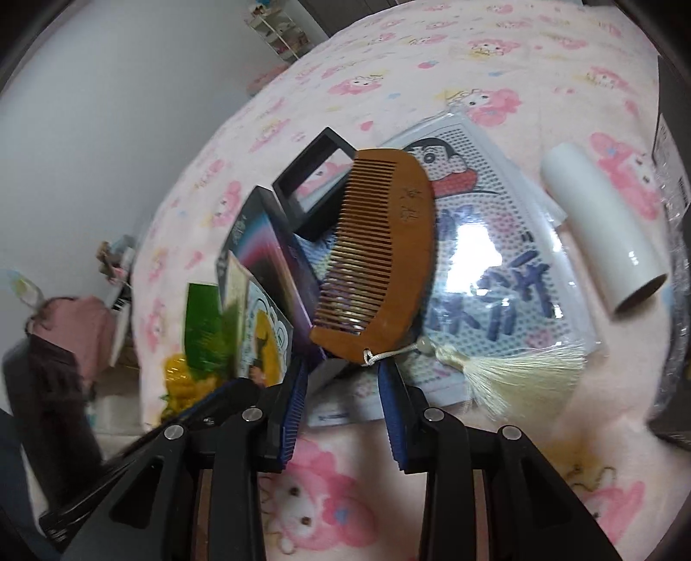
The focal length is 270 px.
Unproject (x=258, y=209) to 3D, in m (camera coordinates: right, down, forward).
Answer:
(-0.063, -0.065, 0.189)

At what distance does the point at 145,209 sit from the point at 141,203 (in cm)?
6.0

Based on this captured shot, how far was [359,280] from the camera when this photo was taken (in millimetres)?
129

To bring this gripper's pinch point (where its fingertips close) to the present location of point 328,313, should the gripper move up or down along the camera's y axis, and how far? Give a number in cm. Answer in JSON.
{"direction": "up", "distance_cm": 2.8}

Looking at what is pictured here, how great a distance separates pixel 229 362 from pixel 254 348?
0.035m

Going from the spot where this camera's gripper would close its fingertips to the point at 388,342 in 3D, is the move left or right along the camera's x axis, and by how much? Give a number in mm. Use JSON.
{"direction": "right", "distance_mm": 20}

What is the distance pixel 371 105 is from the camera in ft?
0.874

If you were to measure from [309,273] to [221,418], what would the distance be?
0.098m

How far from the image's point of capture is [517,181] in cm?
11.3

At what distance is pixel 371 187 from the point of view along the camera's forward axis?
0.137 m

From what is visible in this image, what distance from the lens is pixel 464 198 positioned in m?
0.125

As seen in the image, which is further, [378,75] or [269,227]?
[378,75]

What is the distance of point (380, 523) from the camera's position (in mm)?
106

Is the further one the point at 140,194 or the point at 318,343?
the point at 140,194

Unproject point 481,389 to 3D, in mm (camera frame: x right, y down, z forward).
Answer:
(62, 41, 101)

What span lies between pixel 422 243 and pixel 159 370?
32.4 cm

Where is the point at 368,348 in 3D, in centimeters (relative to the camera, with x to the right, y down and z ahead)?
(1.2, 2.4, 12.0)

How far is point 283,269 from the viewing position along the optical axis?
154mm

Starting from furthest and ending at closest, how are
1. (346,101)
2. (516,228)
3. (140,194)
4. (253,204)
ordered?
(140,194)
(346,101)
(253,204)
(516,228)

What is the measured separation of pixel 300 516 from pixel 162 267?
0.425 m

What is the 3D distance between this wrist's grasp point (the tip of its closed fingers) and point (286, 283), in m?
0.058

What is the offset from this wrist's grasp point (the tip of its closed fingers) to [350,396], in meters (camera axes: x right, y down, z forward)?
(0.004, 0.020, 0.012)

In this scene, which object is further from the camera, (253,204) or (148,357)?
(148,357)

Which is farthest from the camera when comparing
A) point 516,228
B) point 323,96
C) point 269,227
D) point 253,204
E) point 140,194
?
point 140,194

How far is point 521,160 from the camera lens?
141mm

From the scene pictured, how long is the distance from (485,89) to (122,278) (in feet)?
4.898

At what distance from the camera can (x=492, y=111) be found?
0.561 ft
